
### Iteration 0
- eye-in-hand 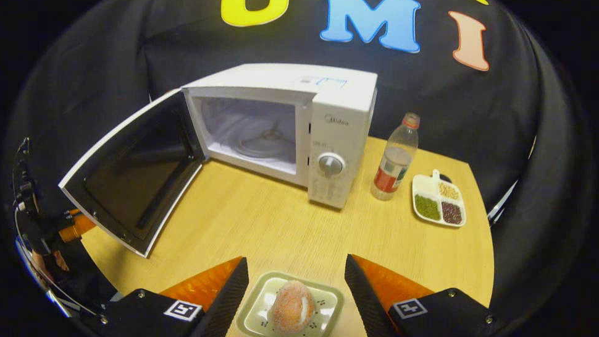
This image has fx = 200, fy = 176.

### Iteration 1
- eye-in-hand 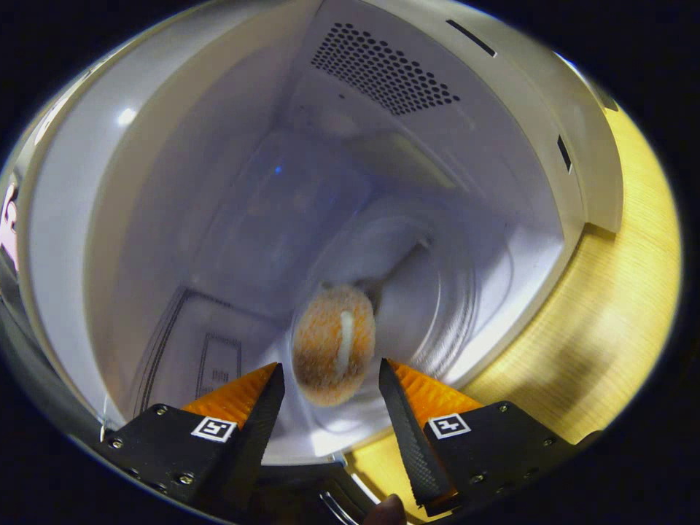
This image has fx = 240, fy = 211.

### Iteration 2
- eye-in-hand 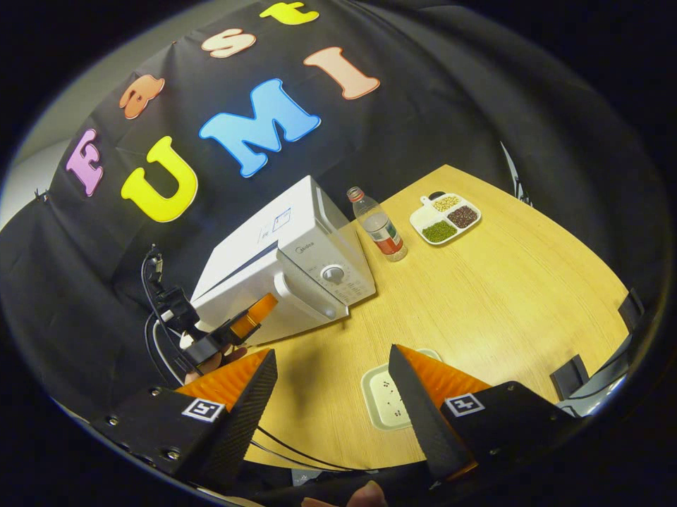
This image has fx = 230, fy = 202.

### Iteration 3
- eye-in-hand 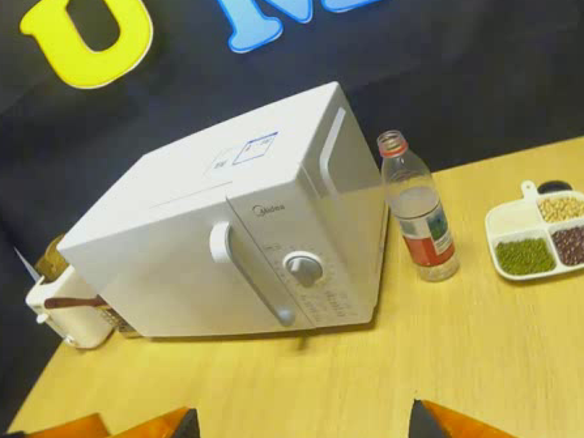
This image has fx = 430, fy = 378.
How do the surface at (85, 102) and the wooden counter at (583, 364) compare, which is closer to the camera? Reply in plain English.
I'd say the wooden counter at (583, 364).
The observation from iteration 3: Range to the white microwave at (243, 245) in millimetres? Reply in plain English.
About 451 mm from the camera.
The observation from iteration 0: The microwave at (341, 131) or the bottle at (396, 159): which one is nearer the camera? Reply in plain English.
The microwave is closest.
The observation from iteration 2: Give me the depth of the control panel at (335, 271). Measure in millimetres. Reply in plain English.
426 mm or so.
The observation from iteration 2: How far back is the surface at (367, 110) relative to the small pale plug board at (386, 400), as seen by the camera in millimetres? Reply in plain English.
It's 268 mm farther away.
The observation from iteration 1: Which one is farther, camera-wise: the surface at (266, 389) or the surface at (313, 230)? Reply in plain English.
The farther one is the surface at (313, 230).
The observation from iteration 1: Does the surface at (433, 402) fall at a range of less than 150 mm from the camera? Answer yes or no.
Yes
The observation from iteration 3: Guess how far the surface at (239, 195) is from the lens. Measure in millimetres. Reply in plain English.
About 413 mm from the camera.
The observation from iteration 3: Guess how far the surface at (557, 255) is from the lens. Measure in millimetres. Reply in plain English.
Somewhere near 426 mm.
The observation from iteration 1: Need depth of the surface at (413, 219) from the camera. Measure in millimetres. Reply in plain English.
Estimated at 210 mm.
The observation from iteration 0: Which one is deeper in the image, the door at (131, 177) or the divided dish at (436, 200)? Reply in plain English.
the divided dish
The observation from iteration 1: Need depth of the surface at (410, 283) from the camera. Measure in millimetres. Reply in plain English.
185 mm, roughly.
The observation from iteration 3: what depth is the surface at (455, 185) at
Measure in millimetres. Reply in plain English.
Estimated at 681 mm.
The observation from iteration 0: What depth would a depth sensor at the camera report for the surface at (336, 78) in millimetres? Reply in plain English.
Depth: 385 mm.
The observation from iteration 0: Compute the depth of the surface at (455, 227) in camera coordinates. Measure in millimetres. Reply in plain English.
That's 344 mm.
